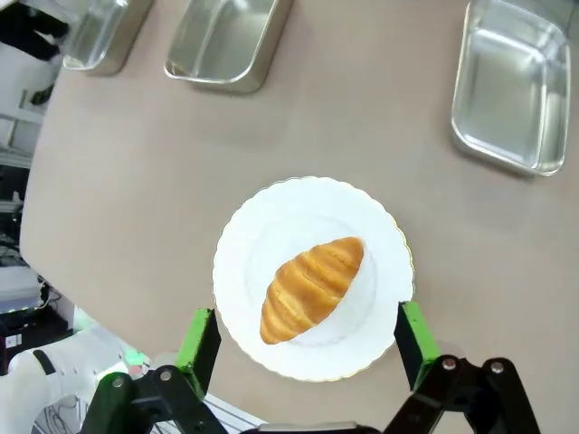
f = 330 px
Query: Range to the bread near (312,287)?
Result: 0.306 meters, roughly.
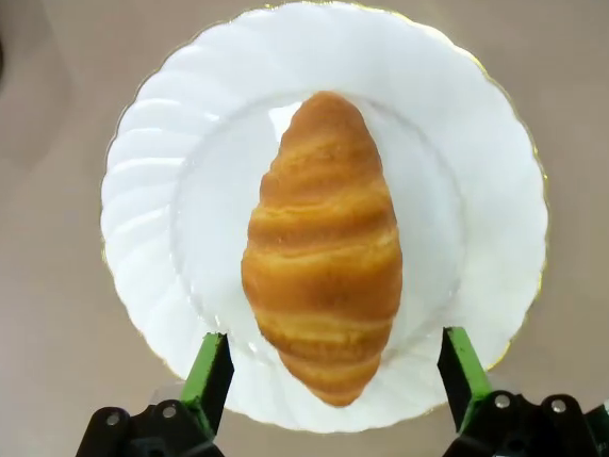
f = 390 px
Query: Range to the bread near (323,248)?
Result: 0.140 meters, roughly.
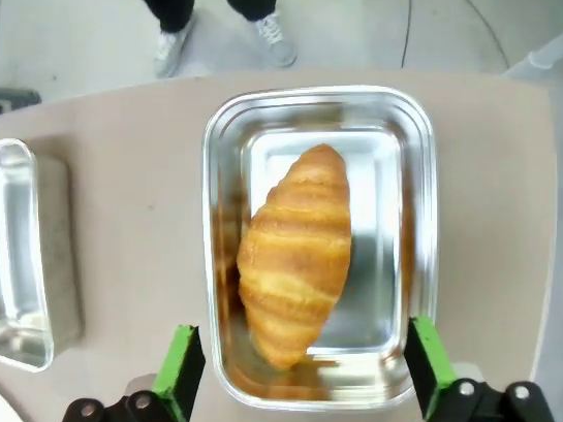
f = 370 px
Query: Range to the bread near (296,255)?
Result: 0.205 meters, roughly.
